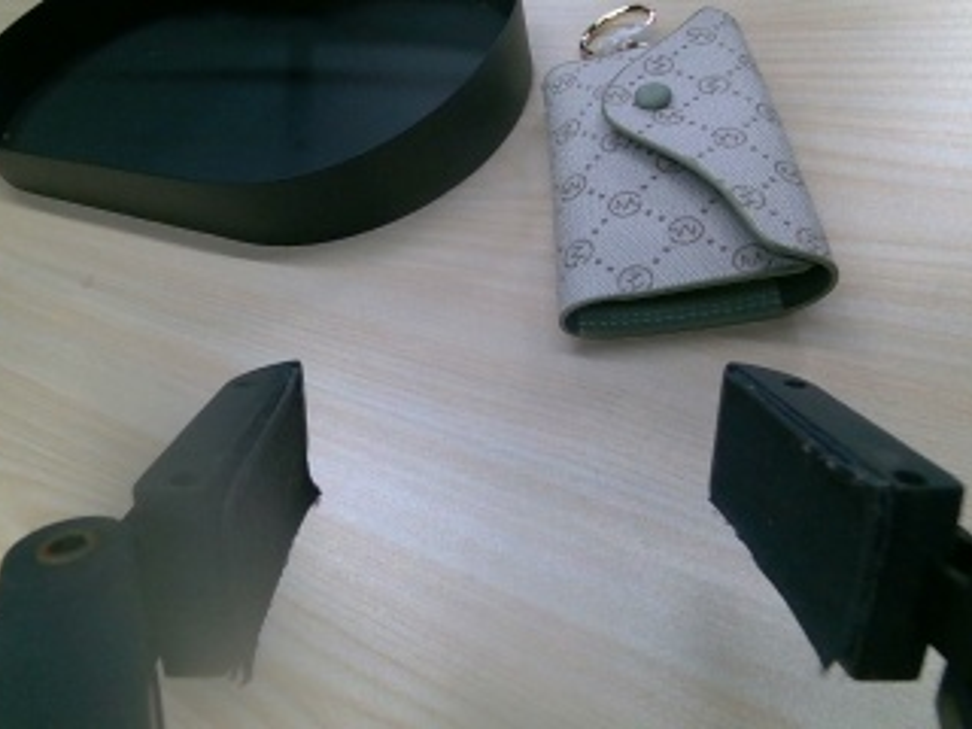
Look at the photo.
Q1. Which lies at a shorter distance from the camera: the dark tray or the grey patterned key pouch? Use a full sentence.
A1. In the comparison between the dark tray and the grey patterned key pouch, the closer to the camera is the grey patterned key pouch.

Q2. What gripper opening do I need for the grey patterned key pouch? Use mm. Use a full sentence.
A2. The physical width of the grey patterned key pouch comes out to 62 mm.

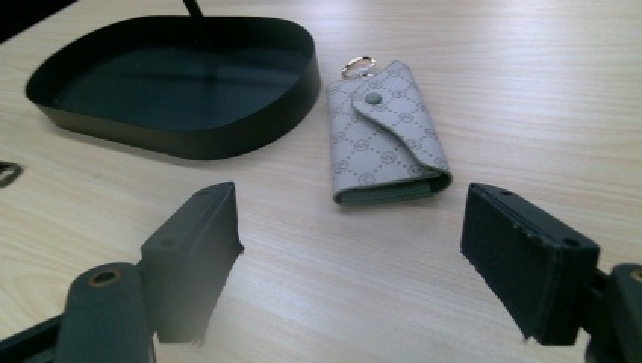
Q3. Which lies at a shorter distance from the camera: the dark tray or the grey patterned key pouch? Use a full sentence.
A3. In the comparison between the dark tray and the grey patterned key pouch, the closer to the camera is the grey patterned key pouch.

